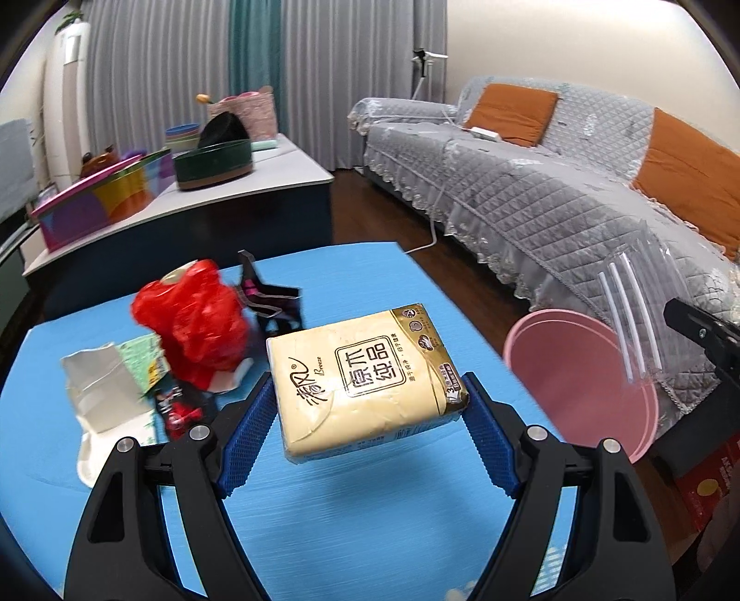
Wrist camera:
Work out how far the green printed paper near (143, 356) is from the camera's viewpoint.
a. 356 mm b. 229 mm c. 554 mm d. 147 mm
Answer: b. 229 mm
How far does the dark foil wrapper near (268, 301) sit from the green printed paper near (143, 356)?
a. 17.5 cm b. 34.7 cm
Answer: a. 17.5 cm
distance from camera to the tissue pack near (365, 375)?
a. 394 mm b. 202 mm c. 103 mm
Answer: c. 103 mm
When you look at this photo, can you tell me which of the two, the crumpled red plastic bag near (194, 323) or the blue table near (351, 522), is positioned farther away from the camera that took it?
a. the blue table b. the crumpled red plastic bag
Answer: b. the crumpled red plastic bag
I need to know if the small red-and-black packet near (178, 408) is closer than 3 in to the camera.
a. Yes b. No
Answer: b. No
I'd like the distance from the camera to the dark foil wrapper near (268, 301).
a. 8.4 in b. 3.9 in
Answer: a. 8.4 in
